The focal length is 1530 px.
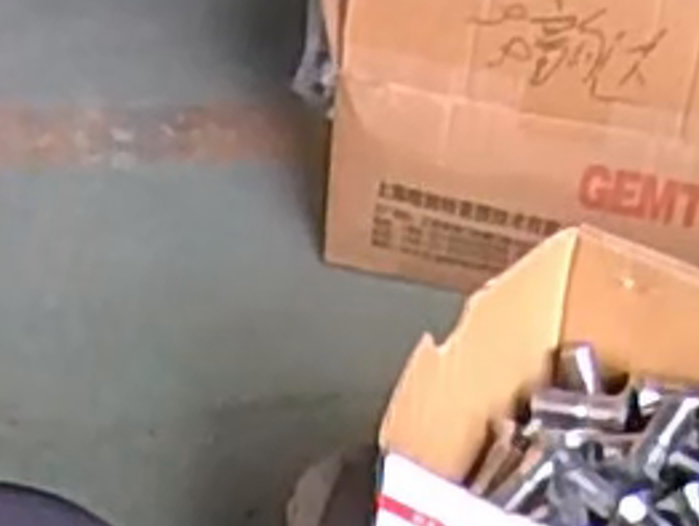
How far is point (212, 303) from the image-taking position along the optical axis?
3.790 ft

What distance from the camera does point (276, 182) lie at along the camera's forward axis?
1.278m

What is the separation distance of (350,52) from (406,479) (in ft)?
2.267

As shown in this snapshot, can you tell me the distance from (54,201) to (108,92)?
0.717 ft

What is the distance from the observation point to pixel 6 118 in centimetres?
135.8

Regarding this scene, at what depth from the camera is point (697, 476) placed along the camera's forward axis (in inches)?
19.01

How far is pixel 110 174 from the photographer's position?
1.304 metres

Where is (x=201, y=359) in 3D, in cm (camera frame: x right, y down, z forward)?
(-10.7, 7.0, 110.6)

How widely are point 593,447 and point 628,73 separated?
0.572 meters

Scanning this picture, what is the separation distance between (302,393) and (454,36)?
0.268 metres

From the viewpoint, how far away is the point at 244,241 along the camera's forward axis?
1.213 metres

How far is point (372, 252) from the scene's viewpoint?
1.151m

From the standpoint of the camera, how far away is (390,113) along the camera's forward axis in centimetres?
109.3

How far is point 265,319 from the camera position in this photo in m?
1.136

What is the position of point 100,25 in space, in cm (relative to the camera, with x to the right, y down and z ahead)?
(-24.6, -23.4, 152.6)

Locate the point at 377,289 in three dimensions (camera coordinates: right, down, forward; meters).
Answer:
(0.021, 0.020, 1.147)

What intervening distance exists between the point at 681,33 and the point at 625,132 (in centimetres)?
7.8

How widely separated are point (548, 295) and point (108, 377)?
24.16 inches
